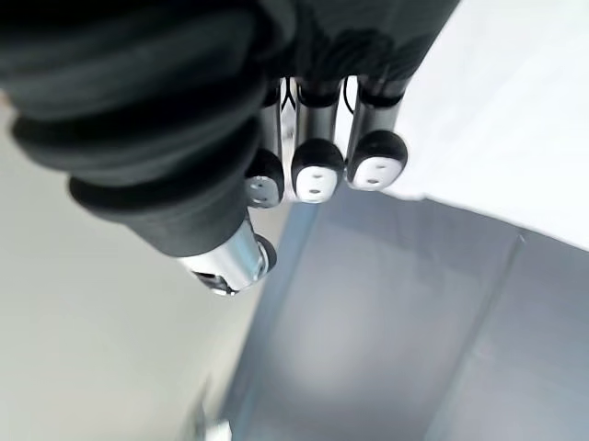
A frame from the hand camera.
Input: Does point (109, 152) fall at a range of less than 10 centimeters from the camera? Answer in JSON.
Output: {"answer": true}
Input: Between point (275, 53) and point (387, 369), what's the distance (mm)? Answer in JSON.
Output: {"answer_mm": 1197}
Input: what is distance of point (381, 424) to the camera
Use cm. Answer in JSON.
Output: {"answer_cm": 102.8}
